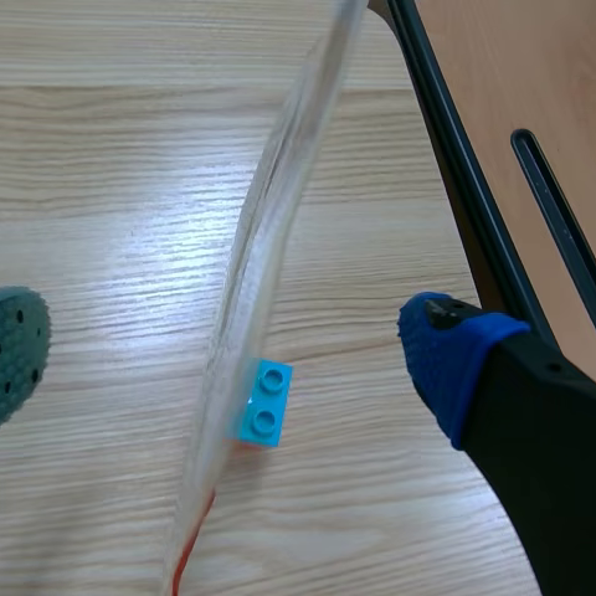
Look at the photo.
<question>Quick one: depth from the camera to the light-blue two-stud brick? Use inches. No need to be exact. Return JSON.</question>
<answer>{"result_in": 7}</answer>
